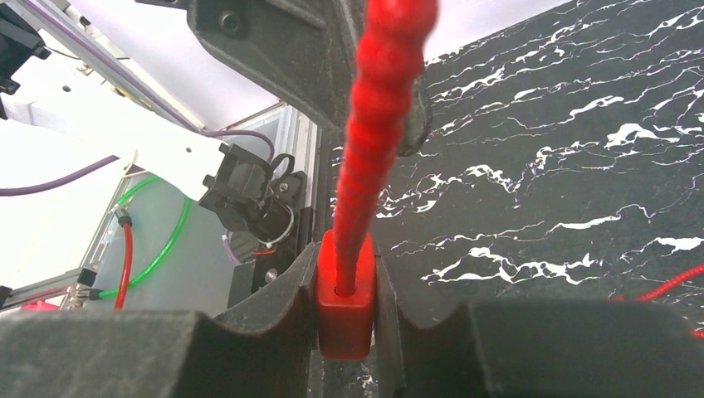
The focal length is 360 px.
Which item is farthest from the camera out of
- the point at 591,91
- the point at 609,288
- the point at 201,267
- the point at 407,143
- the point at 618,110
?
the point at 201,267

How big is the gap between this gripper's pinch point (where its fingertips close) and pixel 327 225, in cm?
34.9

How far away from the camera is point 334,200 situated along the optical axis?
1.679 ft

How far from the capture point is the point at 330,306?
10.4 cm

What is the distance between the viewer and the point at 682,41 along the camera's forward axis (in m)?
0.39

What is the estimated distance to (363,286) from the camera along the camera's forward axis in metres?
0.11

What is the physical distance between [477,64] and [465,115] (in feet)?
0.33

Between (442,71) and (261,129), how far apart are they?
1.186 feet

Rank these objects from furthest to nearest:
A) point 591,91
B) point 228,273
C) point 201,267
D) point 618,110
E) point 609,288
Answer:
1. point 201,267
2. point 228,273
3. point 591,91
4. point 618,110
5. point 609,288

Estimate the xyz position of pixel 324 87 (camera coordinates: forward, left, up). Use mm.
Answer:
(95, 8, 30)

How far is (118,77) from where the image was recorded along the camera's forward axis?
2.133ft

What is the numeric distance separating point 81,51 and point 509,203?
725 mm

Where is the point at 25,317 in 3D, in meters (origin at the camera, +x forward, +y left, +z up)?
(0.033, 0.030, -0.011)

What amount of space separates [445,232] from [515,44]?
309 mm

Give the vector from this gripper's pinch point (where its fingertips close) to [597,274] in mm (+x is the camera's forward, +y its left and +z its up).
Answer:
(164, -217, -45)

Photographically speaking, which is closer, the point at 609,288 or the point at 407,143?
the point at 407,143

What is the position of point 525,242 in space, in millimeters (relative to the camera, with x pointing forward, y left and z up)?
(358, -173, -40)

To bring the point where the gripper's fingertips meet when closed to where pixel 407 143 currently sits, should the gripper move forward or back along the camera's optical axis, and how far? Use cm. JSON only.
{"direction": "back", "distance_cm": 5.8}

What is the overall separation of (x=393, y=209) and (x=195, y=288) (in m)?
0.33

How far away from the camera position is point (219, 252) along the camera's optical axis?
1.869ft

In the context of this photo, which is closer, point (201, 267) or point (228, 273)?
point (228, 273)

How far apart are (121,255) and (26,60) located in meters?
0.47

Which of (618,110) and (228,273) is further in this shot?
(228,273)

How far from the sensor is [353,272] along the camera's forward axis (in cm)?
9.6

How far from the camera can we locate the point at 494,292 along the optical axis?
34.7cm

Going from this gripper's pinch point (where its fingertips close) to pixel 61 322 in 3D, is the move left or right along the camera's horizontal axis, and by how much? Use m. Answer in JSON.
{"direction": "left", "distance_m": 0.025}

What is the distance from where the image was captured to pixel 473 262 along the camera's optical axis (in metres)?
0.37
